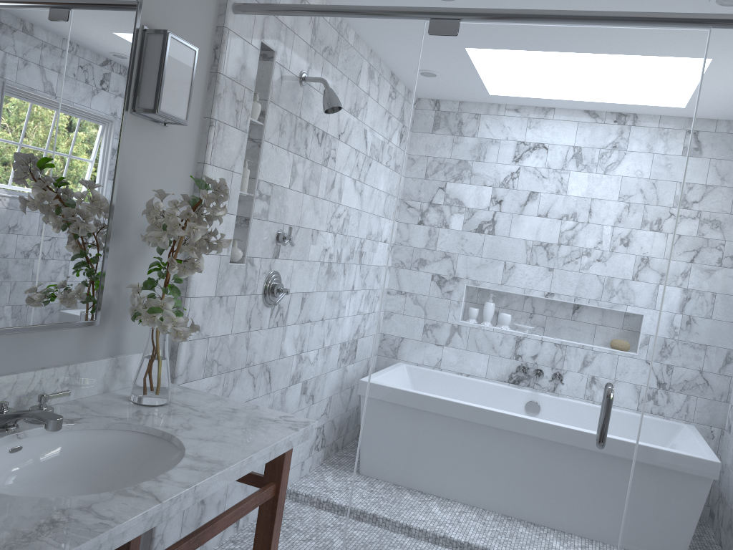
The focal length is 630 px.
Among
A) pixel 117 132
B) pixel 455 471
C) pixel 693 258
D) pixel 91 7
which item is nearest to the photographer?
pixel 91 7

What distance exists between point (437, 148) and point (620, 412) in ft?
10.9

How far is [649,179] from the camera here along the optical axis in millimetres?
6291

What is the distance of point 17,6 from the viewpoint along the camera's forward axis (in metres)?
1.49

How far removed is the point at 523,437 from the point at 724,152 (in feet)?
12.1

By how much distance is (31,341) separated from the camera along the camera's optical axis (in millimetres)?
1715

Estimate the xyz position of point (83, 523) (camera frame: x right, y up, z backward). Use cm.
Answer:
(-52, -46, -116)

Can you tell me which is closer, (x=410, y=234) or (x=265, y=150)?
(x=265, y=150)

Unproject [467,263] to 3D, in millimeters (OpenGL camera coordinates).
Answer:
(1001, 118, -6318)

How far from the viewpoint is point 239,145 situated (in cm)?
569

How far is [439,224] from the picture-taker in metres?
6.59

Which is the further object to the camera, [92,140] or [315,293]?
[315,293]

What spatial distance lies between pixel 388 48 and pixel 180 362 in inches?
205

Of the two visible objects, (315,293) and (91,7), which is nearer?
(91,7)

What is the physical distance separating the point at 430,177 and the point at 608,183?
180cm

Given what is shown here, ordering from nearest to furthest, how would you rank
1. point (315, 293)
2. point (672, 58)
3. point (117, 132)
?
point (117, 132)
point (315, 293)
point (672, 58)

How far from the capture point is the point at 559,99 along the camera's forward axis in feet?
21.8

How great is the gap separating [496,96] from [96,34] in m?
5.71

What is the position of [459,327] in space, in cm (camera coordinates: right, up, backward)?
(89, -50, -605)

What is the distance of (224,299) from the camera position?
16.7ft

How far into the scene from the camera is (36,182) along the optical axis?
63.7 inches

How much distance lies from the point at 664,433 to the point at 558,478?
1284mm

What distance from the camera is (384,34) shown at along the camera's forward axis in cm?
657
